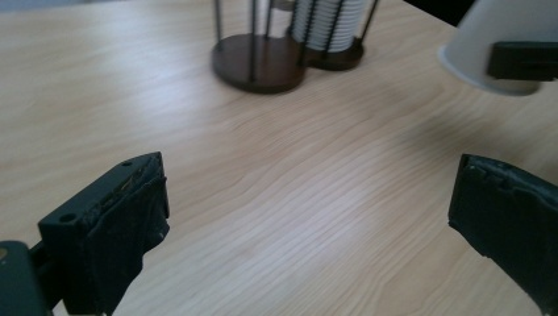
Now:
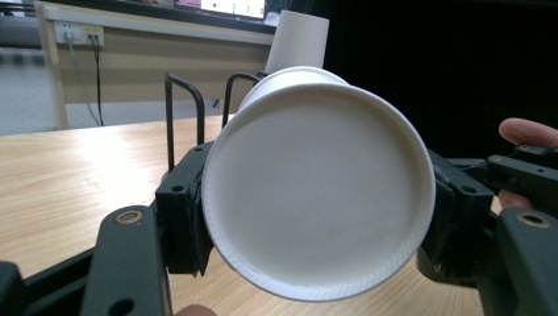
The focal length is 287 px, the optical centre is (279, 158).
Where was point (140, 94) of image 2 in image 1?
out of view
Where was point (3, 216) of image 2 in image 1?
[78, 85]
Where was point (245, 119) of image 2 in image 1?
moved
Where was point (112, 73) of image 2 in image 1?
out of view
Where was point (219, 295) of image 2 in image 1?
[277, 157]
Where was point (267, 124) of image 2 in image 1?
out of view
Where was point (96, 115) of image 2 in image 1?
out of view
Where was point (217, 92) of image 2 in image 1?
out of view
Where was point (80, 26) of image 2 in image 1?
out of view
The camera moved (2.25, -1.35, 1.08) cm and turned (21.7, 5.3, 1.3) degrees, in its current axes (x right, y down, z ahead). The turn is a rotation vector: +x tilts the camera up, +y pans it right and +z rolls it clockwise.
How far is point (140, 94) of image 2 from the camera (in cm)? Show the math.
Match in image 1: out of view, so can't triangulate
Estimated depth: about 145.7 cm
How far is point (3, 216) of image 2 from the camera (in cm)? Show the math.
Match in image 1: (78, 85)
Lens distortion: small
Without the rotation = (78, 85) rotated by (-21.7, -5.3, -1.3) degrees = (40, 199)
Parallax in x = 40 - 3 = 37 px
Pixels from centre = 40 - 279 = -239 px
Depth = (focal length * move right - pixels from centre * move ahead) / parallax = (287 * 2.25 - (-239) * 1.08) / 37 = (645.75 - (-258.12)) / 37 = 903.87 / 37 = 24.4 cm
